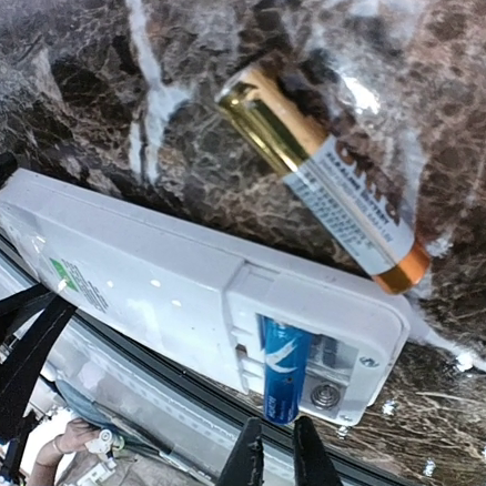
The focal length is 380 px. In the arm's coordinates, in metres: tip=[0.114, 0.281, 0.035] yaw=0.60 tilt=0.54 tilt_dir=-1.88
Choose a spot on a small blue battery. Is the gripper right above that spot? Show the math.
Small blue battery: pixel (285, 343)
Spot straight below the gripper: (283, 422)
Error right in the image ≈ -0.002 m
Error up in the image ≈ 0.034 m
Image right, in the arm's axes = (cos(yaw), sin(yaw)) = (cos(0.60), sin(0.60)) = (0.825, 0.565)
Image up, in the arm's axes = (-sin(yaw), cos(yaw)) = (-0.565, 0.825)
Move = error right × image right + error up × image up = -0.002 × (0.825, 0.565) + 0.034 × (-0.565, 0.825) = (-0.021, 0.027) m
Target = tip + move = (0.114, 0.281) + (-0.021, 0.027) = (0.093, 0.308) m
Distance to move = √((-0.021)² + 0.027²) = 0.034 m
Lined up (within 0.02 m)? 0.034 ≥ 0.02, so no
